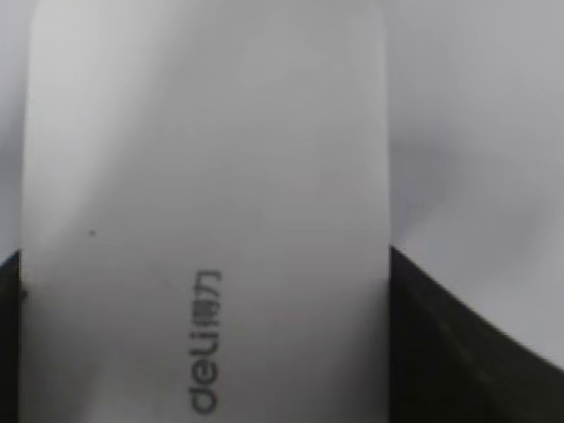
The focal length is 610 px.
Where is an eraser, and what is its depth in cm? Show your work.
Location: (203, 220)
Edges: (23, 215), (389, 217)
Size in the image = sqrt((389 - 23)**2 + (217 - 215)**2) = 366 px
Real size ~ 6.1 cm
Depth = focal length * real size / size in the image = 610 * 6.1 / 366 = 10.2 cm
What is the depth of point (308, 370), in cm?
10.0
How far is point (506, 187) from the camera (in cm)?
15.4
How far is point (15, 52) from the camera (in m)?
0.14
